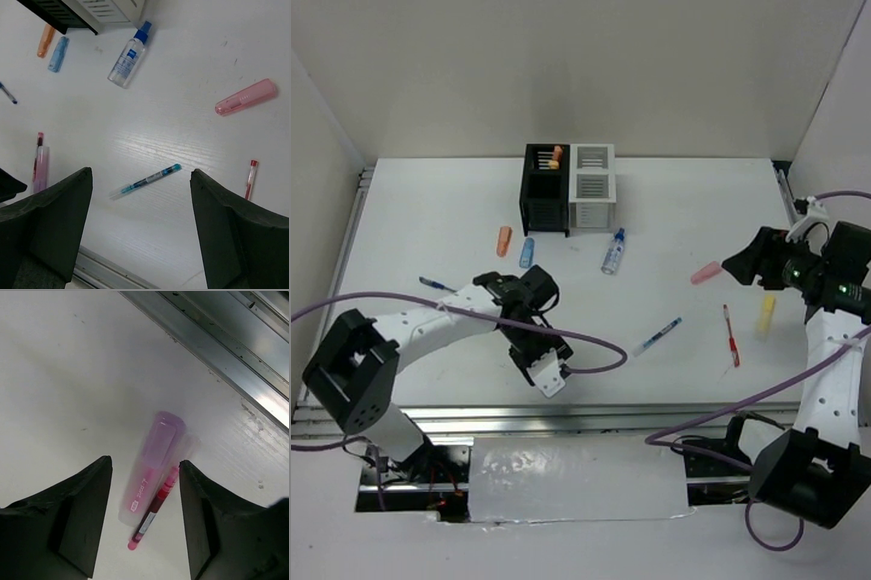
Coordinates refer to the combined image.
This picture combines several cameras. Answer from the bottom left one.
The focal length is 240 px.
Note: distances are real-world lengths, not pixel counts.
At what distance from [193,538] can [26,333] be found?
202 mm

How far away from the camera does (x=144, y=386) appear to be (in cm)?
18.8

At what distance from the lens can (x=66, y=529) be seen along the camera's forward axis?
77 mm

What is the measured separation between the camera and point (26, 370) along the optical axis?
0.210 metres

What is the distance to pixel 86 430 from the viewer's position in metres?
0.217

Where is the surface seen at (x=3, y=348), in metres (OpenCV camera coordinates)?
(-0.123, -0.076, 0.209)

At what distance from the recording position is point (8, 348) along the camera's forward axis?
20.8cm

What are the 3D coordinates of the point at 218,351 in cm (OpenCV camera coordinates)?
(5.3, -6.0, 16.6)

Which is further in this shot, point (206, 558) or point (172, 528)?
point (172, 528)

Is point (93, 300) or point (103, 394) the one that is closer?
point (93, 300)

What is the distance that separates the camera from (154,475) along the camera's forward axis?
20.2cm

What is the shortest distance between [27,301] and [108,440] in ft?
0.420

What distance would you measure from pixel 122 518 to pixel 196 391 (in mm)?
147

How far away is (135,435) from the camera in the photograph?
0.205 metres

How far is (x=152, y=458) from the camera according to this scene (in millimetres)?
196

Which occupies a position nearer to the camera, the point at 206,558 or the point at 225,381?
the point at 206,558

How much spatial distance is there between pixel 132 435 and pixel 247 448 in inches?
3.78
